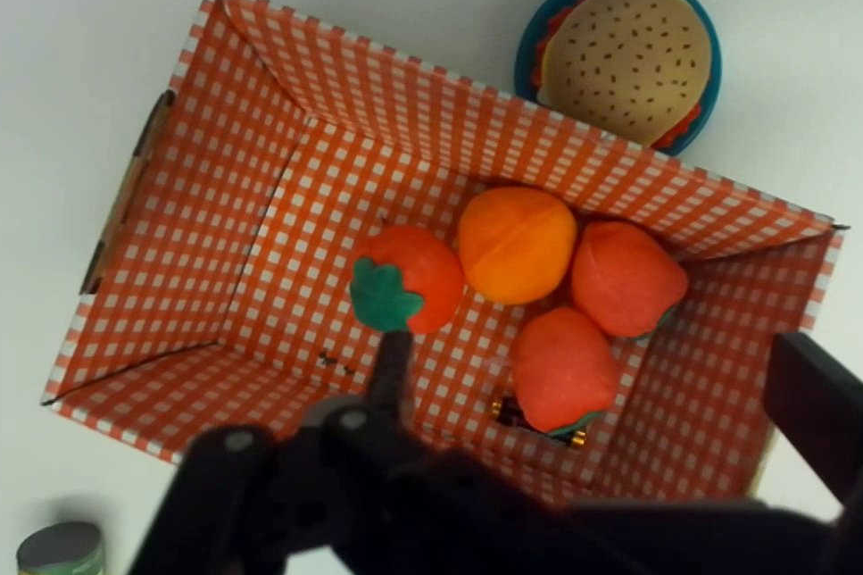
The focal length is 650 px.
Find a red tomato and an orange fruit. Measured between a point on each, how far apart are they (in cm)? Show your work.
Red tomato: pixel (432, 273), depth ≈ 29.5 cm
Orange fruit: pixel (516, 244), depth ≈ 30.1 cm
Offset in the image plane ≈ 4.1 cm
Depth offset = 30.1 - 29.5 = 0.6 cm
Distance = sqrt(offset in the image plane^2 + depth offset^2) = sqrt(4.1^2 + 0.6^2) = 4.1 cm
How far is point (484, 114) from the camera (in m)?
0.264
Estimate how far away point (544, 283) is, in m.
0.308
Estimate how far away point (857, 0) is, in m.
0.321
